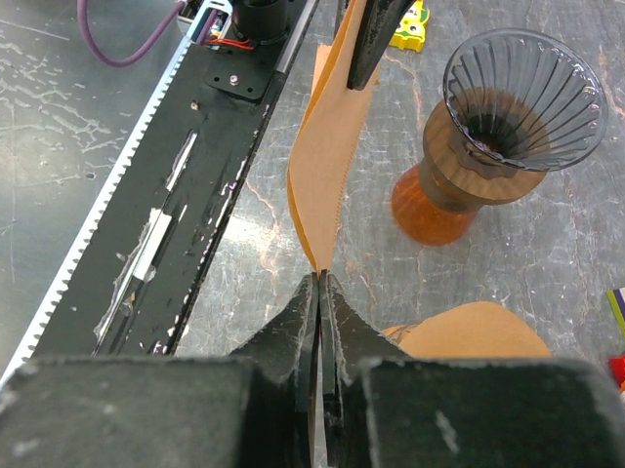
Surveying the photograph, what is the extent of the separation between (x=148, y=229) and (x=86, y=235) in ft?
0.201

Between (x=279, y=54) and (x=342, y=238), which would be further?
(x=279, y=54)

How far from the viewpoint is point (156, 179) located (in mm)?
448

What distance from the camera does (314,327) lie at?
0.101 meters

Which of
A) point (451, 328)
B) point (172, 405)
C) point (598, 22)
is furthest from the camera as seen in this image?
point (598, 22)

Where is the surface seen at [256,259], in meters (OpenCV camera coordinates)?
(-0.057, 0.026, 0.431)

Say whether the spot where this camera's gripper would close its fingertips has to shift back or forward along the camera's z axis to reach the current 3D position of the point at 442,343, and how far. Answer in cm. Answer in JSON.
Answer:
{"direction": "forward", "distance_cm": 4.7}

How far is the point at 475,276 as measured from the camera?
1.435ft

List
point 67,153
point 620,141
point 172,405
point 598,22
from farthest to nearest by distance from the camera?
1. point 598,22
2. point 620,141
3. point 67,153
4. point 172,405

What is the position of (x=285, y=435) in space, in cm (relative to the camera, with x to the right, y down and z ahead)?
(-0.3, 2.6, 5.4)

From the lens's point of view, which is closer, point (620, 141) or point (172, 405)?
point (172, 405)

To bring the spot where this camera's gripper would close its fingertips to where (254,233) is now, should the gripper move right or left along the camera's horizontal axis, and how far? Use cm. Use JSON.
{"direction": "left", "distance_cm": 6.2}

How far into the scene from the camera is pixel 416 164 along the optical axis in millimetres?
435

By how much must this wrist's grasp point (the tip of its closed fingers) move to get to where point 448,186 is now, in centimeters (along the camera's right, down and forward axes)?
(10.2, -5.4, 17.2)

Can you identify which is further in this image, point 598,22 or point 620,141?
point 598,22

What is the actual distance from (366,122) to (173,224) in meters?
0.242

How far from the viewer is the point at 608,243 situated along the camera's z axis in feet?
1.497

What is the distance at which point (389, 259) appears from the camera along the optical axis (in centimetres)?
43.8

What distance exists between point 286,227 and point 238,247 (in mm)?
53

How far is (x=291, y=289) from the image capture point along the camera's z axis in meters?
0.424

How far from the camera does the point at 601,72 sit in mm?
525

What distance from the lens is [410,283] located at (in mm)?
432

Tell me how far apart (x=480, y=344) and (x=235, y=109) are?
0.378 m

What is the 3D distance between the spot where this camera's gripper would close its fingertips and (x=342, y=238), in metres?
0.295

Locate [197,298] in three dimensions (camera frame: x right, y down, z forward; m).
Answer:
(-0.112, 0.064, 0.417)

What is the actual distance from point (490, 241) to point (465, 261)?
39mm

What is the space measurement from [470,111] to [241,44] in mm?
294
